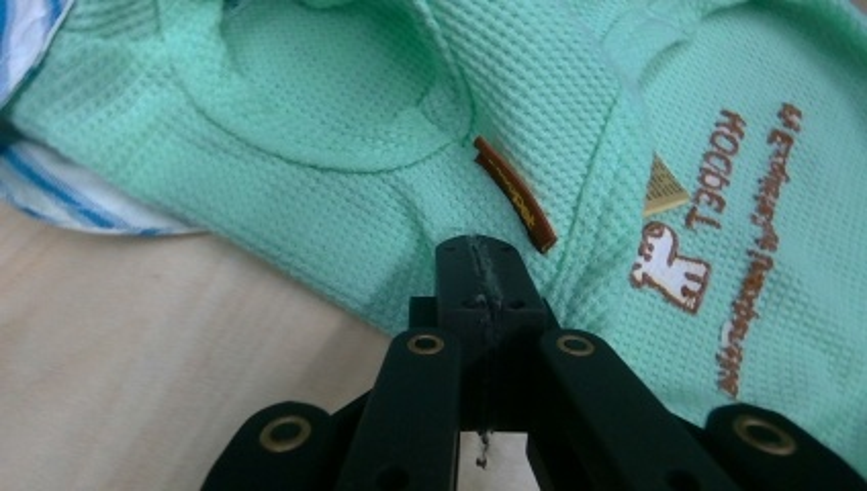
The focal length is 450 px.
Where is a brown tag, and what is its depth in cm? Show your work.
Position in the image: (516, 193)
Opposite edges: (476, 138), (551, 246)
Size in the image = √((551 - 476)² + (246 - 138)²) = 131 px
True size ≈ 3.0 cm
Distance = focal length · true size / size in the image = 450 · 3.0 / 131 = 10.3 cm
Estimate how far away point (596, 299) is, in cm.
9.6
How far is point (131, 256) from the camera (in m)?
0.108
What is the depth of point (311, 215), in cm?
11.4
